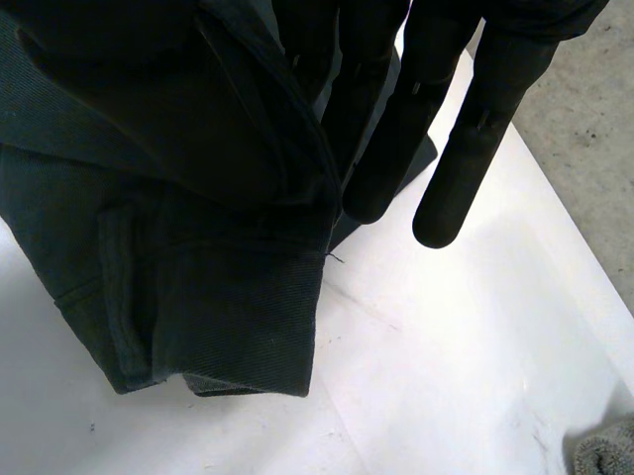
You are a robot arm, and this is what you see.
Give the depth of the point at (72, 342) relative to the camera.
About 0.149 metres.
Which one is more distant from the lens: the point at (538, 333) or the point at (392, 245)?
The point at (538, 333).
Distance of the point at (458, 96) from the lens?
About 0.506 metres.
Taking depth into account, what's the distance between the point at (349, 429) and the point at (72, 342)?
About 0.138 metres.
